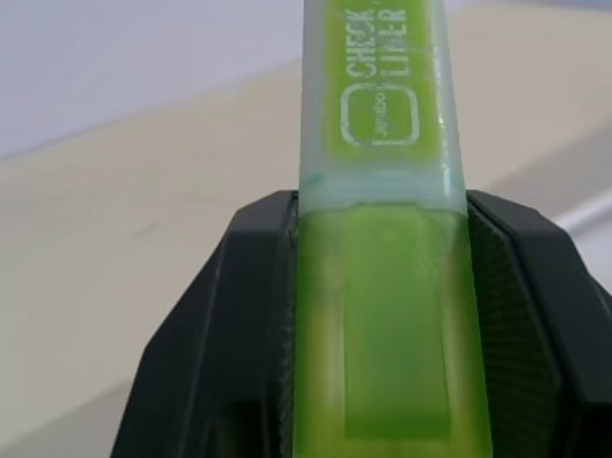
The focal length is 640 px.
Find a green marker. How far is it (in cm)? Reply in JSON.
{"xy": [389, 375], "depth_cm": 7.7}
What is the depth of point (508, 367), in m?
0.07
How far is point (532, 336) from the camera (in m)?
0.06
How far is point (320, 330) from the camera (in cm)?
8.0
